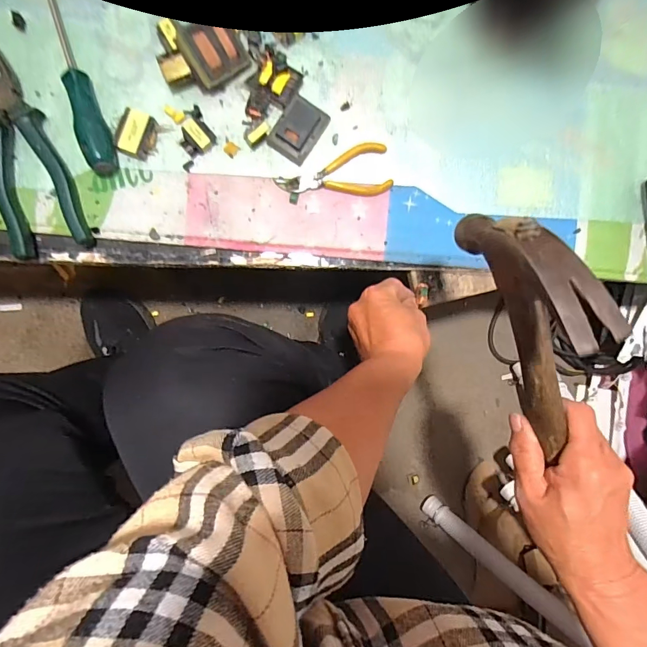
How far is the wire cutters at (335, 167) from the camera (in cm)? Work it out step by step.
Opposite edges: (293, 199), (393, 179)
True span ≈ 10.3 cm
Span in pixels = sqrt((393 - 293)^2 + (199 - 179)^2) = 102 px
Focal length ≈ 410 px
Depth = focal length * true span / span in pixels = 410 * 10.3 / 102 = 41.4 cm
